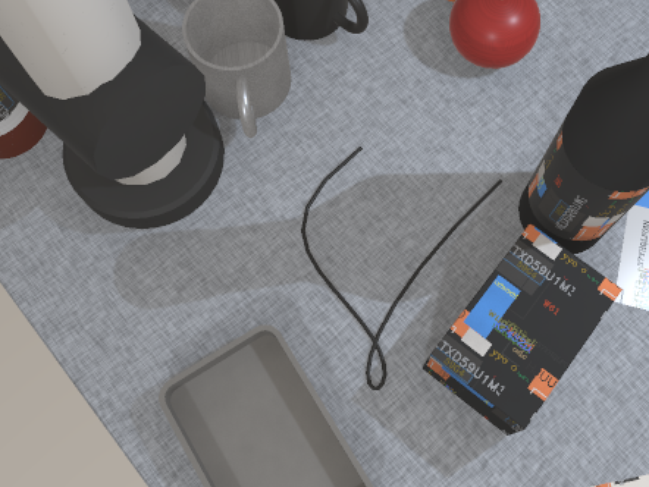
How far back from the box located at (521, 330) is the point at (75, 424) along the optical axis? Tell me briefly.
The point at (75, 424) is 0.701 m farther back.

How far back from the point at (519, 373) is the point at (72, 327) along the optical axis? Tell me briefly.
The point at (72, 327) is 0.091 m farther back.

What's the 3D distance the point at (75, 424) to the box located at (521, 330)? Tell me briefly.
Best guess: 0.906 m.

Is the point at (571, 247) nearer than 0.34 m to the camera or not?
No

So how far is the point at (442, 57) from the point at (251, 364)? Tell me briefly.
The distance is about 0.324 m.

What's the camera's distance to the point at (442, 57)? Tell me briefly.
Close to 0.714 m.

